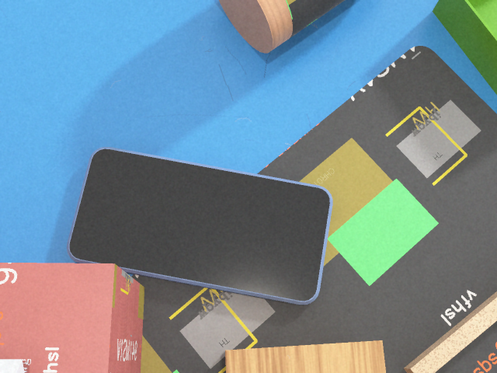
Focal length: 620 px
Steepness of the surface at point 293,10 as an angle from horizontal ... 59 deg
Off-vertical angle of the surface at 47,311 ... 90 deg
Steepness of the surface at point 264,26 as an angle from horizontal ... 90 deg
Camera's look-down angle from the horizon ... 75 deg
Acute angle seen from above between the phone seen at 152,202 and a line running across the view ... 10 deg
